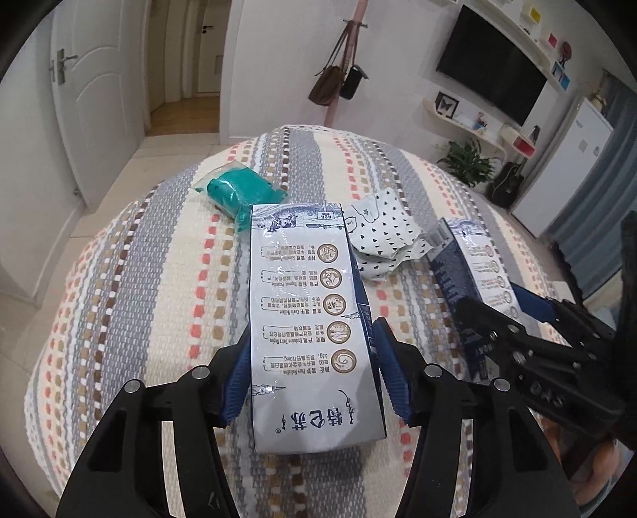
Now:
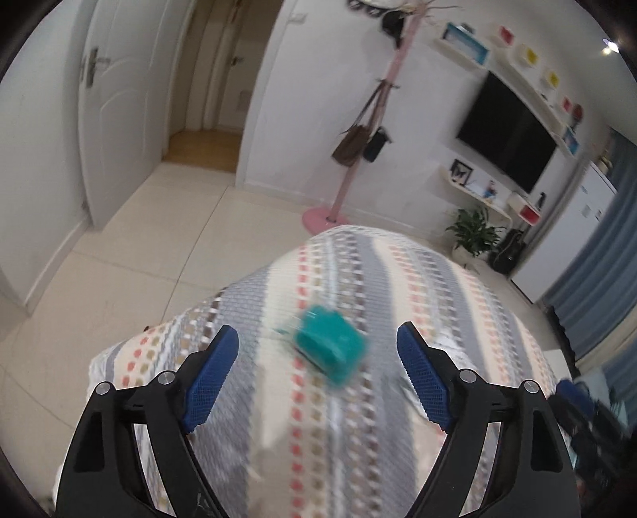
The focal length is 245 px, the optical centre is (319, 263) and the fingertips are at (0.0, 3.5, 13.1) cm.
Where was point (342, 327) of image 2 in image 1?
[252, 177]
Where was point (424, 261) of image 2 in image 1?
[369, 147]
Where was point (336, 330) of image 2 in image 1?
[244, 177]
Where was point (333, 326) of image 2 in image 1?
[242, 175]
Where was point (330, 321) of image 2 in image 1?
[240, 173]
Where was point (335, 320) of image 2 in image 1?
[246, 172]
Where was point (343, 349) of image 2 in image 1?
[246, 191]
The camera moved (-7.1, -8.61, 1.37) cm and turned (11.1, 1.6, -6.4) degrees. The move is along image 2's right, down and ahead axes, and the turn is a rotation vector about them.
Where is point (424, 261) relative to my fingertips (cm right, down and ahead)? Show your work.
Same point in image 1: (369, 147)
Lens distortion: small
Without the rotation = (369, 147) rotated by (-11.1, -1.6, 6.4) degrees = (368, 207)
Shift in x = 368 - 424 = -56 px
Pixels from centre = 368 - 319 = 49 px
Depth = (focal length × move right - pixels from centre × move ahead) / shift = (245 × (-7.1) - 49 × 1.37) / (-56) = (-1739.5 - 67.13) / (-56) = -1806.63 / (-56) = 32.3 cm
Right of the camera ≈ 14.8 cm
Down from the camera ≈ -0.3 cm
From the fingertips = (right, down, depth) - fingertips = (14.8, -0.3, 32.3) - (0.0, 3.5, 13.1) = (14.8, -3.8, 19.2) cm
Between the fingers? no
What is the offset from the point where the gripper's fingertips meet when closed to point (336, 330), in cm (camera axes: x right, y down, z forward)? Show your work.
Same point in image 1: (244, 177)
Lens distortion: too large to triangulate
Estimated depth ≈ 17.4 cm
Right of the camera = (x - centre x) × depth / focal length = (336 - 319) × 17.4 / 245 = 1.2 cm
Down from the camera = (y - centre y) × depth / focal length = (330 - 263) × 17.4 / 245 = 4.8 cm
From the fingertips = (right, down, depth) - fingertips = (1.2, 4.8, 17.4) - (0.0, 3.5, 13.1) = (1.2, 1.3, 4.3) cm
Between the fingers? no
